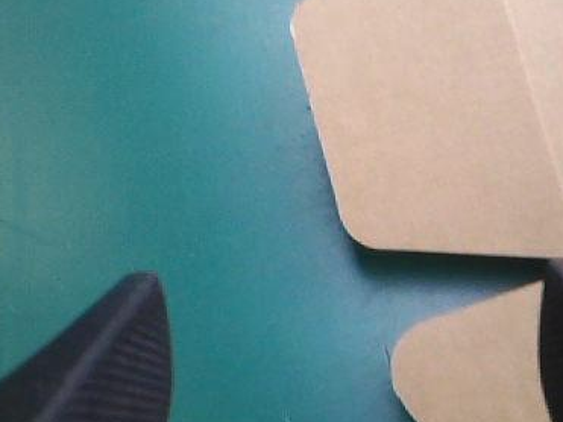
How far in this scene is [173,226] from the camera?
405 mm

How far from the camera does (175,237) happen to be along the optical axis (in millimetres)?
403

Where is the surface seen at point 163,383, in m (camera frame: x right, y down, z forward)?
(-0.018, 0.026, 0.122)

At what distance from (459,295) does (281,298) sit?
8.7 centimetres

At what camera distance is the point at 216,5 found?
44.5cm

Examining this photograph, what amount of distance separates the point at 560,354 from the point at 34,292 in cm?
34.4

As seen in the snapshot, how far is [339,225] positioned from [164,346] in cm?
27.1

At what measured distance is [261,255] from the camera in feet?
1.281

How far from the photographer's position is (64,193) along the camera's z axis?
42.3 centimetres

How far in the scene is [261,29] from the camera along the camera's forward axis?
43.3 cm

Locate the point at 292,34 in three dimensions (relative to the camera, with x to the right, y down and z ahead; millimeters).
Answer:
(6, -103, 428)

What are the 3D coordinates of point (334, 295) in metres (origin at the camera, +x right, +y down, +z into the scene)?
(0.026, 0.041, 0.377)

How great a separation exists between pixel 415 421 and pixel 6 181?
0.830 feet

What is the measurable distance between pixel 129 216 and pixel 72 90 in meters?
0.090

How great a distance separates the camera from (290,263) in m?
0.386

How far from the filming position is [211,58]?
433 millimetres

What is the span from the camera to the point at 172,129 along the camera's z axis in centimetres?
42.3

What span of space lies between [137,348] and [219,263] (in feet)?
0.938
